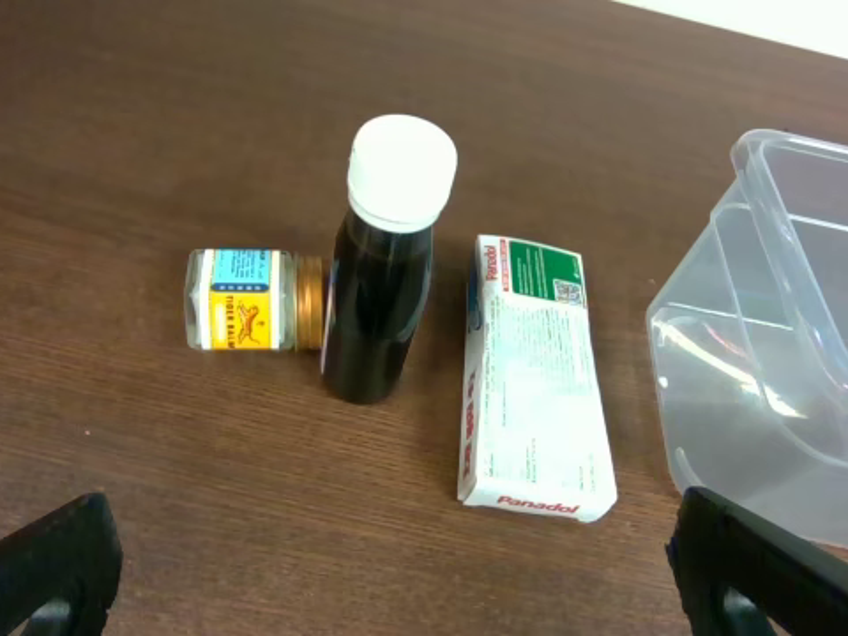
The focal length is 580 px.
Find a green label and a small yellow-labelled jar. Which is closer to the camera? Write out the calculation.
Green label: at (546, 267), depth ≈ 26.0 cm
Small yellow-labelled jar: at (255, 288), depth ≈ 21.1 cm
Comparison: 21.1 < 26.0
Answer: small yellow-labelled jar
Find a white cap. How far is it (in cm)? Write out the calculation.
Position in the image: (405, 156)
Opposite edges: (386, 230), (414, 117)
Size in the image = sqrt((414 - 386)^2 + (230 - 117)^2) = 116 px
Physical size ≈ 3.5 cm
Distance = focal length * physical size / size in the image = 580 * 3.5 / 116 = 17.5 cm
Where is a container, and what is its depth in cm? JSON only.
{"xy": [806, 315], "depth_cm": 17.3}
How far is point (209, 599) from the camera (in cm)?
18.3
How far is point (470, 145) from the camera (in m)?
0.356
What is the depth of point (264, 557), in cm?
19.4
